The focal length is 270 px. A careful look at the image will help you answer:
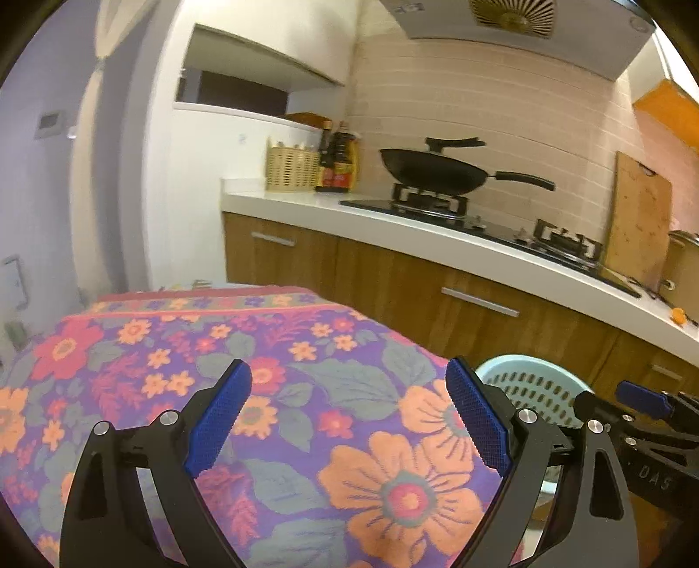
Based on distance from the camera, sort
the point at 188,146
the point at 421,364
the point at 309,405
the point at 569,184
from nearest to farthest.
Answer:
the point at 309,405, the point at 421,364, the point at 188,146, the point at 569,184

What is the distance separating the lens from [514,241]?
1.519ft

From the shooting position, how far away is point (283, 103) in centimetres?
110.9

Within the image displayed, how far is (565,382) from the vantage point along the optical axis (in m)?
0.337

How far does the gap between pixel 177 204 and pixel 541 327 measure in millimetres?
841

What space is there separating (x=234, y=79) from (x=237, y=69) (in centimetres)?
17.7

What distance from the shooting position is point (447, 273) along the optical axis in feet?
1.466

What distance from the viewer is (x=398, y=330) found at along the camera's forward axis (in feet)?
1.754

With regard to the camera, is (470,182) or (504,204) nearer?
(470,182)

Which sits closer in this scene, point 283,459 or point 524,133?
point 283,459

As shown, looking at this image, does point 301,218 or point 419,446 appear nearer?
point 419,446

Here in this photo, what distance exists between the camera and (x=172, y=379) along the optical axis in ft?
0.672

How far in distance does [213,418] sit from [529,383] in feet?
1.643

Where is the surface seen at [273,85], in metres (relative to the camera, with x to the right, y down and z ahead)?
(-0.356, -0.932, 0.978)

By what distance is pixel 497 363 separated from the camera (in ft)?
1.221

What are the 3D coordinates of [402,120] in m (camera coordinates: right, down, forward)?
(0.209, -0.650, 0.916)

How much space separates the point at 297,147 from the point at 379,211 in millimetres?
452

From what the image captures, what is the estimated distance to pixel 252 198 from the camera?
0.622 m

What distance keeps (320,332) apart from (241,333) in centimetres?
9.3

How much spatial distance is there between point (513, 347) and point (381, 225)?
1.087ft

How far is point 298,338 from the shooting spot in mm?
296

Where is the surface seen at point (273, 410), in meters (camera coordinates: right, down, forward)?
(-0.063, 0.104, 0.200)

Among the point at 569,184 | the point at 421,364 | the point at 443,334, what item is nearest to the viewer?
the point at 421,364
